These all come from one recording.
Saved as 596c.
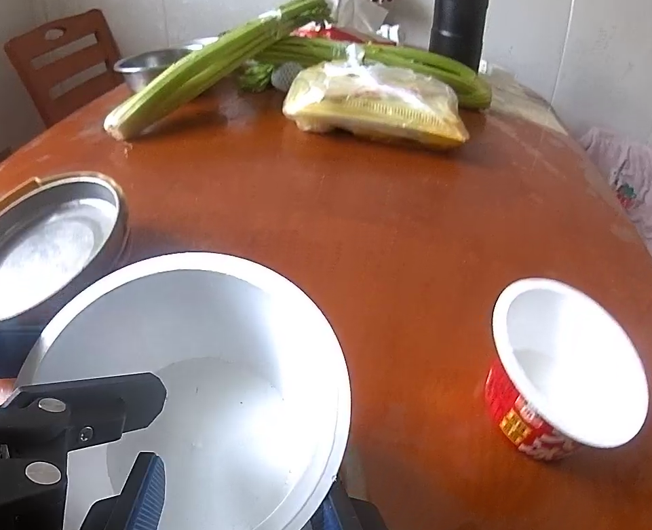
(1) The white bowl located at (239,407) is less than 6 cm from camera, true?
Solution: No
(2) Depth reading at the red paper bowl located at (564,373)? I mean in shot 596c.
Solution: About 23.8 cm from the camera.
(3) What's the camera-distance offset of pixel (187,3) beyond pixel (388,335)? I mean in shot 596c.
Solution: Pixel (187,3) is farther by 80.9 cm.
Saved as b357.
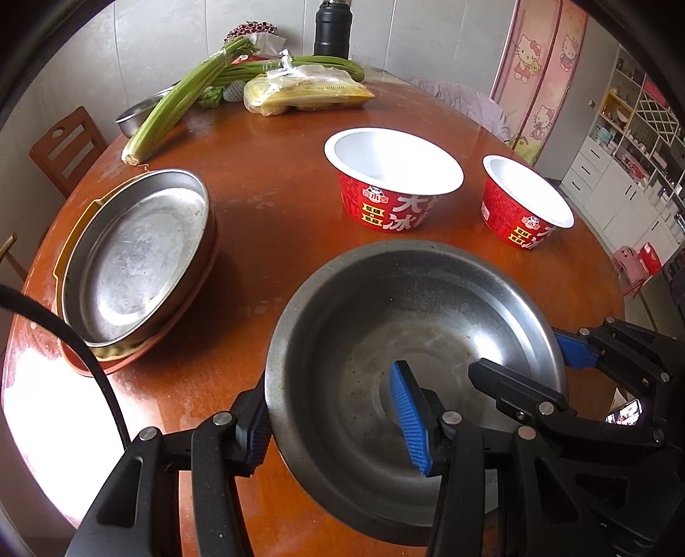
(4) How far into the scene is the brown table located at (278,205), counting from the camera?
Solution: 21.3 cm from the camera.
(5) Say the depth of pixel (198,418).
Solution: Depth: 12.0 cm.
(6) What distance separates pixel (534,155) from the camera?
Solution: It's about 154.5 cm away.
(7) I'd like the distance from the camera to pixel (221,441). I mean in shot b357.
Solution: 6.7 cm.
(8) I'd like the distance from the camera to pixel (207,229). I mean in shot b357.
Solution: Estimated at 13.0 cm.
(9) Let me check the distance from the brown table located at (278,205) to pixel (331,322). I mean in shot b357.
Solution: roughly 13.4 cm
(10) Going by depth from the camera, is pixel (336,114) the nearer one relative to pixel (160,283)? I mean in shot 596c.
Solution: No
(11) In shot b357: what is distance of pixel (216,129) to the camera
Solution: Roughly 31.6 cm from the viewpoint.
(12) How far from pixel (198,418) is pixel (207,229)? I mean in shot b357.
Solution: approx 10.6 cm
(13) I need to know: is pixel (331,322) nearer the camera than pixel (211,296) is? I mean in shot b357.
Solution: Yes
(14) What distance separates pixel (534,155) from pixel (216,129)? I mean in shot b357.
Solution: ~243.9 cm
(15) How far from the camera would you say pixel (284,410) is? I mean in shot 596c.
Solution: About 14.6 cm.
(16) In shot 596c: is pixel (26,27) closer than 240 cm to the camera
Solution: Yes
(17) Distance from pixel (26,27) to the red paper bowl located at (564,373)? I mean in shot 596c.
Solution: Estimated: 162.5 cm.
